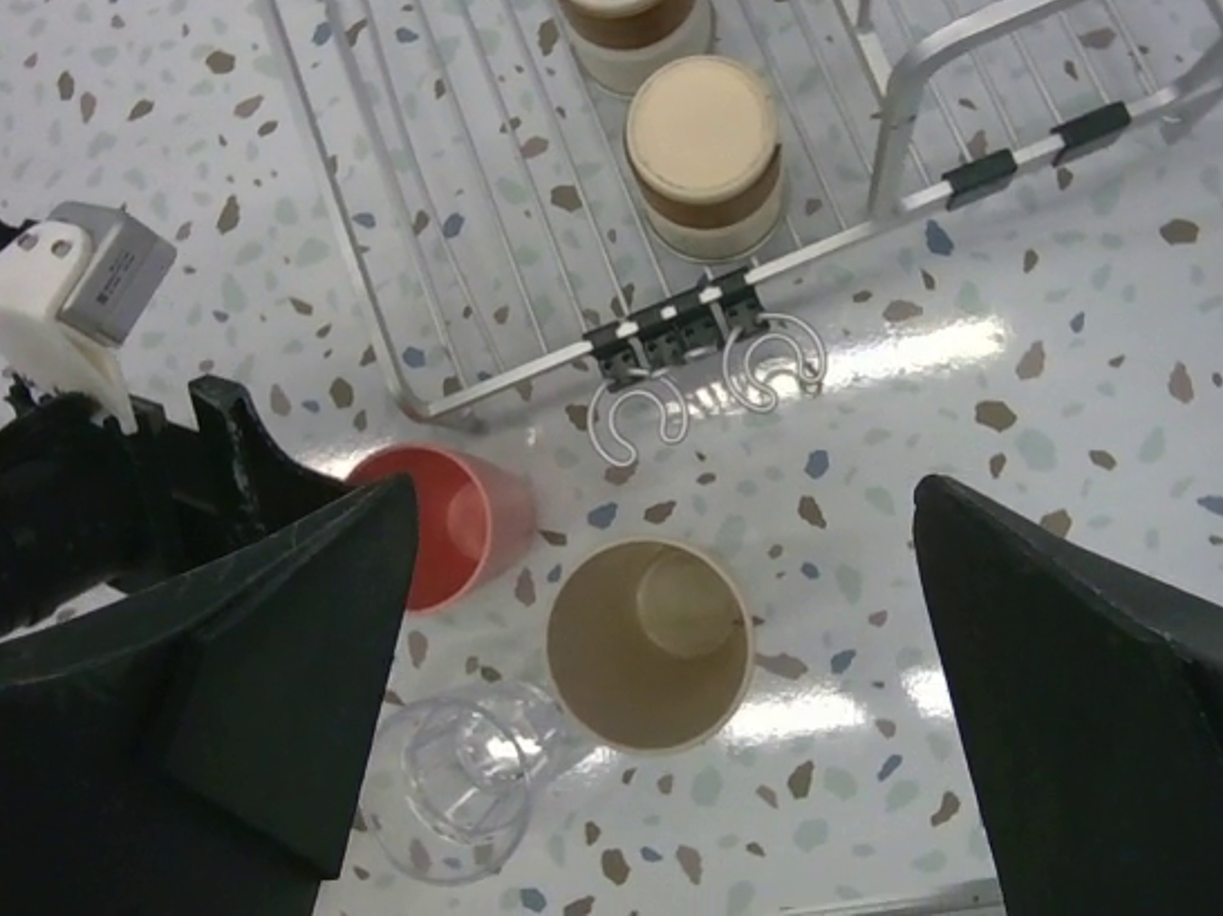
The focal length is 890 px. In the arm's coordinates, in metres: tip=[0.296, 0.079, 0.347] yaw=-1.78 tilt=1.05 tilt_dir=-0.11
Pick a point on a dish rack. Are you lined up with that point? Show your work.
Dish rack: pixel (930, 3)
Going straight down, the gripper lands at: (779, 524)
Offset right in the picture ~ 0.092 m
Offset up in the picture ~ 0.288 m
Picture right, in the arm's axes = (cos(yaw), sin(yaw)) = (cos(-1.78), sin(-1.78)) = (-0.208, -0.978)
Picture up, in the arm's axes = (-sin(yaw), cos(yaw)) = (0.978, -0.208)
Move = offset right * picture right + offset up * picture up = 0.092 * (-0.208, -0.978) + 0.288 * (0.978, -0.208) = (0.263, -0.150) m
Goal = tip + move = (0.296, 0.079) + (0.263, -0.150) = (0.559, -0.071) m
Length of the move = sqrt(0.263**2 + (-0.150)**2) = 0.303 m
Lined up (within 0.02 m)? 0.303 >= 0.02, so no
